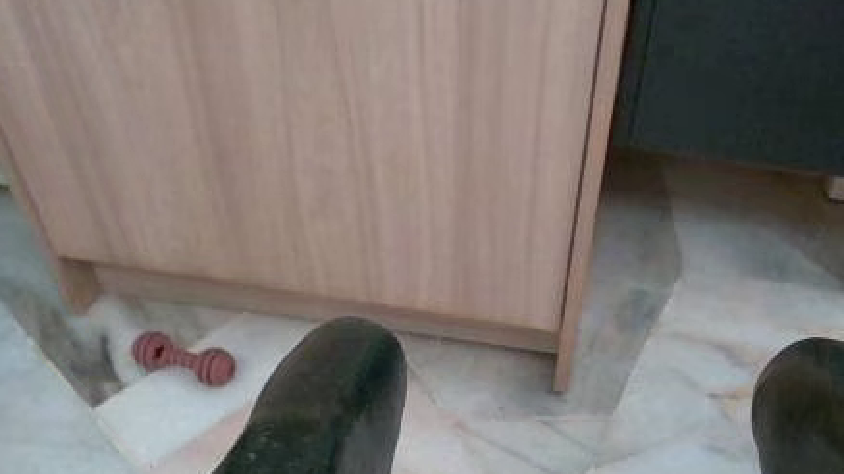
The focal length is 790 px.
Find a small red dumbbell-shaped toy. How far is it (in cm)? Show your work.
Pixel: (155, 349)
Endpoints: (133, 346), (234, 372)
Size in the image = √((234 − 133)² + (372 − 346)²) = 104 px
Actual size ≈ 10.9 cm
Depth = focal length × actual size ÷ size in the image = 790 × 10.9 ÷ 104 = 82.8 cm
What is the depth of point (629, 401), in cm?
84.7
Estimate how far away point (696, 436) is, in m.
0.818
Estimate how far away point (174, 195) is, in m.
0.738
